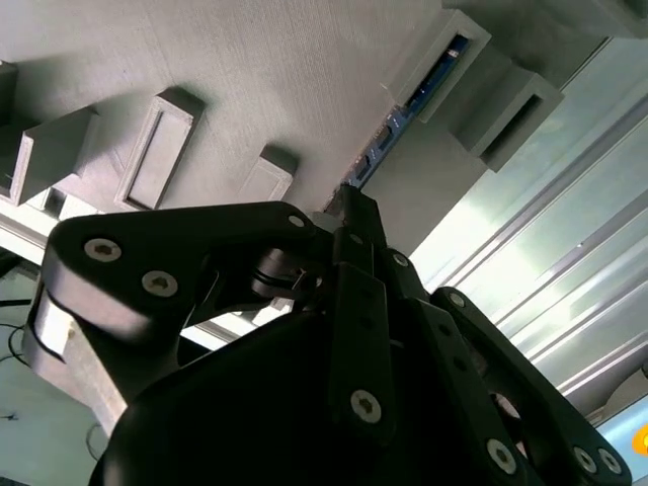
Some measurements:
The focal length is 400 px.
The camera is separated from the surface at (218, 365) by 3 inches.
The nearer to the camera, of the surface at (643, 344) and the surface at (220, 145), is the surface at (220, 145).
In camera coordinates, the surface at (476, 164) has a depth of 7 inches.
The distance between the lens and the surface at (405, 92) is 6 inches.
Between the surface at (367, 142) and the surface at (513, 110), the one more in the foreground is the surface at (513, 110).
